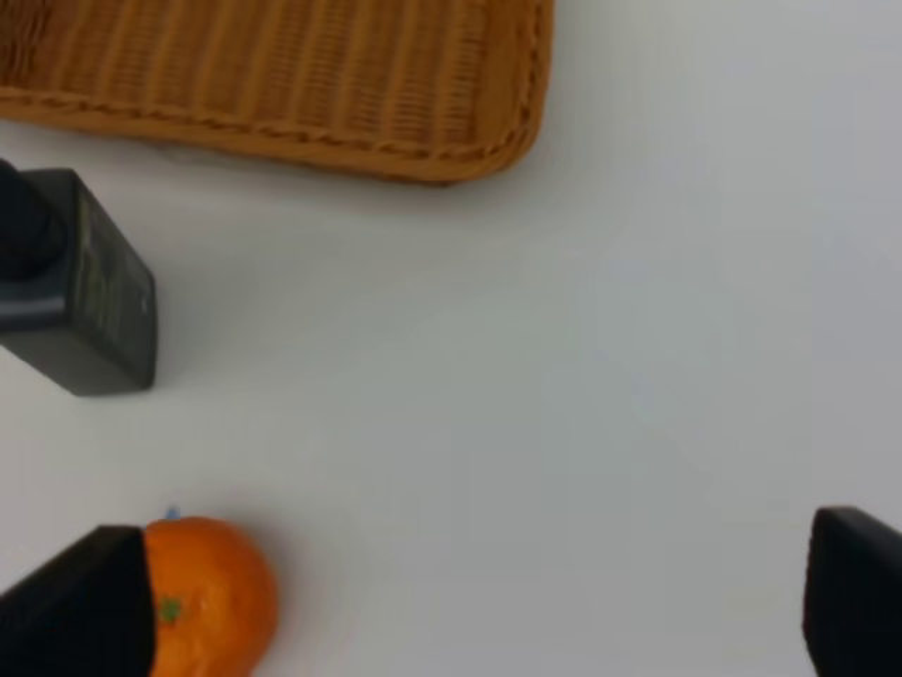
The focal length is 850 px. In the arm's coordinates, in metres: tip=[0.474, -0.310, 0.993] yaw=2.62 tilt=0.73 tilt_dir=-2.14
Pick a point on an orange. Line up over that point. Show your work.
Orange: at (213, 600)
Spot straight below the gripper: (435, 618)
Error right in the image ~ -0.084 m
Error up in the image ~ 0.006 m
Image right, in the arm's axes = (cos(yaw), sin(yaw)) = (cos(2.62), sin(2.62)) = (-0.867, 0.498)
Image up, in the arm's axes = (-sin(yaw), cos(yaw)) = (-0.498, -0.867)
Move = error right * image right + error up * image up = -0.084 * (-0.867, 0.498) + 0.006 * (-0.498, -0.867) = (0.070, -0.047) m
Goal = tip + move = (0.474, -0.310) + (0.070, -0.047) = (0.544, -0.357) m
Distance to move = sqrt(0.070**2 + (-0.047)**2) = 0.084 m
Lined up before moving (within 0.02 m)? 0.084 >= 0.02, so no
